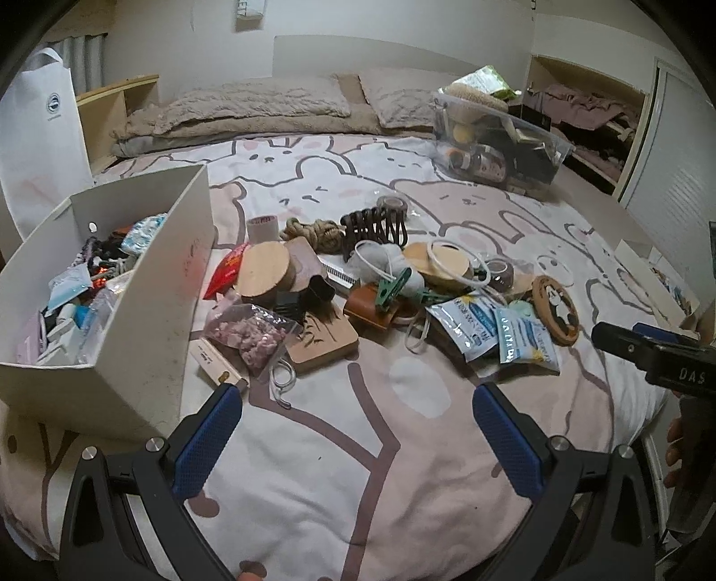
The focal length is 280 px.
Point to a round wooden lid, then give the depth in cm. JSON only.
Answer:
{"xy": [264, 275], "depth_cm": 25.5}

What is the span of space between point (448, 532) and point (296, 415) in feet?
0.48

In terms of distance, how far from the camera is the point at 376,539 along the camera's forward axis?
0.13 metres

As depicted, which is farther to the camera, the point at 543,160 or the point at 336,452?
the point at 543,160

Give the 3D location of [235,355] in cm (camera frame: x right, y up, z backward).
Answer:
(-10.9, -4.4, -23.2)

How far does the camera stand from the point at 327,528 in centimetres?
13.8

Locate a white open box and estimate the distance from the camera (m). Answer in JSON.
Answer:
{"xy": [148, 286], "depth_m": 0.151}

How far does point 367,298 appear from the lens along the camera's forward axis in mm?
260

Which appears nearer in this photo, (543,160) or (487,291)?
(487,291)

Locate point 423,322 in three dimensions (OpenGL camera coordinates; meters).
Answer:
(0.069, -0.016, -0.275)

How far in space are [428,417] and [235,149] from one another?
2.454 ft

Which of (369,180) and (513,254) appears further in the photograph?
(369,180)

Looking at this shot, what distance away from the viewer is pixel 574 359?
9.59 inches

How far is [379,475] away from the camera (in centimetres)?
16.8

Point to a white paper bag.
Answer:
[36, 134]

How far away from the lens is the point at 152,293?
0.520ft

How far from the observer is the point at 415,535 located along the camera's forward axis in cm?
13.6

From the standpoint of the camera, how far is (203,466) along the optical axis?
0.229 feet

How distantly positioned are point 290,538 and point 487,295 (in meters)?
0.29

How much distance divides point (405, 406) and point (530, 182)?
0.70 m
